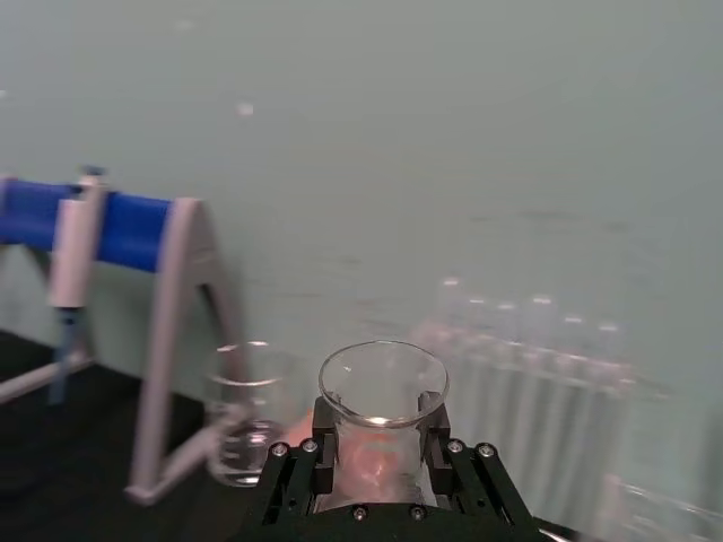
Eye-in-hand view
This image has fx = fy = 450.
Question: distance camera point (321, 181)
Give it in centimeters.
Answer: 44.2 cm.

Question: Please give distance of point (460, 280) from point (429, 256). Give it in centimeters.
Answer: 3.5 cm.

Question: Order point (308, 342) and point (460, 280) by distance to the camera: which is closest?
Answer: Point (460, 280).

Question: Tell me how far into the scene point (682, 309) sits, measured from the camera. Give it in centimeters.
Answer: 33.6 cm.

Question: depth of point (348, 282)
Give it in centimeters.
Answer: 45.6 cm.

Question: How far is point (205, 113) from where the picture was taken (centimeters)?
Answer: 48.2 cm.

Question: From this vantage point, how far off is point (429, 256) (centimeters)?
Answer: 41.3 cm.

